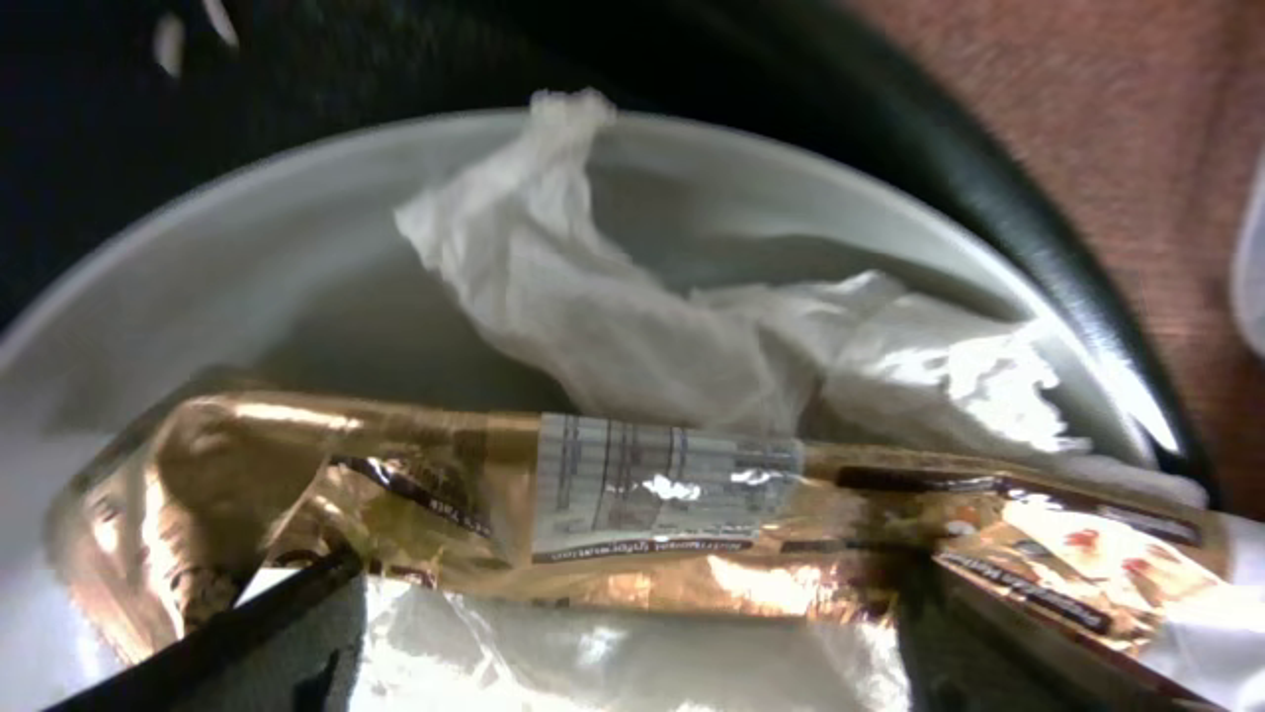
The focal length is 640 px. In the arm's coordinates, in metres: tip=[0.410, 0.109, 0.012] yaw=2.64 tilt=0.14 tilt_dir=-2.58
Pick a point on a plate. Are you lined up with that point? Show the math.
Plate: pixel (265, 279)
Spot straight below the gripper: (625, 590)
Offset right in the picture ~ -0.049 m
Offset up in the picture ~ 0.045 m
Picture right, in the arm's axes = (cos(yaw), sin(yaw)) = (cos(2.64), sin(2.64)) = (-0.877, 0.481)
Picture up, in the arm's axes = (-sin(yaw), cos(yaw)) = (-0.481, -0.877)
Move = offset right * picture right + offset up * picture up = -0.049 * (-0.877, 0.481) + 0.045 * (-0.481, -0.877) = (0.021, -0.063) m
New position = tip + move = (0.410, 0.109) + (0.021, -0.063) = (0.431, 0.046) m
Distance to move = sqrt(0.021**2 + (-0.063)**2) = 0.066 m
Lined up (within 0.02 m)? 0.066 >= 0.02, so no
